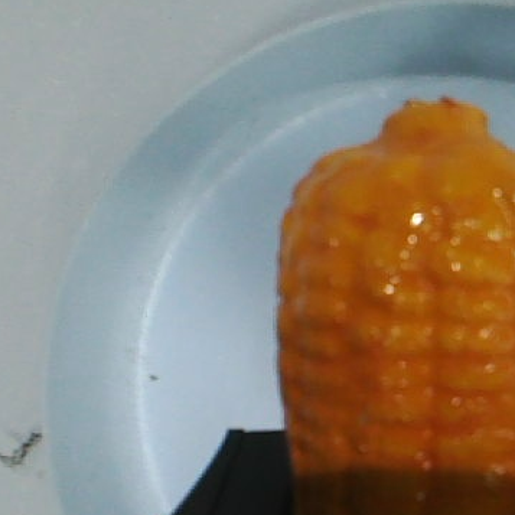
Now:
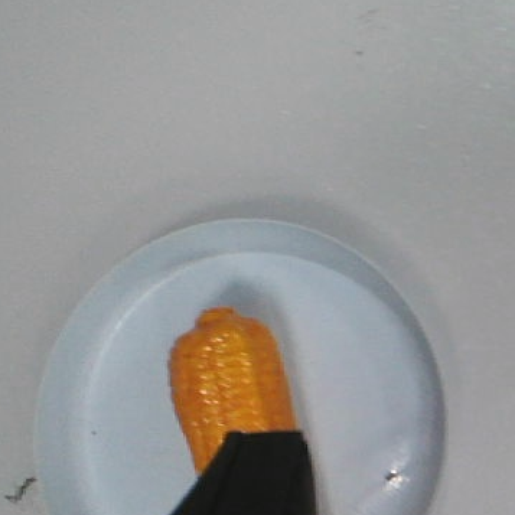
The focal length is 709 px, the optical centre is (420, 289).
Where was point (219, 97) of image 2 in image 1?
out of view
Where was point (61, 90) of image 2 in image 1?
out of view
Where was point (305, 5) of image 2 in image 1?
out of view
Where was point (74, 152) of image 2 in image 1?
out of view
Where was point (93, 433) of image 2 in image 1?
[151, 377]
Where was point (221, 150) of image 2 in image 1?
out of view
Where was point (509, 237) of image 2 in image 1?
out of view
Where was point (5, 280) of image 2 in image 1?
out of view
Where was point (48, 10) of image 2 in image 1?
out of view
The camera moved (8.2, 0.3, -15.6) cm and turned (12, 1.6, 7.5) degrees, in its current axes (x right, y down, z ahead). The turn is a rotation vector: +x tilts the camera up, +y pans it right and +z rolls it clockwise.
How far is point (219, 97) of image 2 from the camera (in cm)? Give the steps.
Same point in image 1: out of view, so can't triangulate
Depth by eye ≈ 33.1 cm
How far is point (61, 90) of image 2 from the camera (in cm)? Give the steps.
Same point in image 1: out of view, so can't triangulate
Depth by eye ≈ 33.9 cm
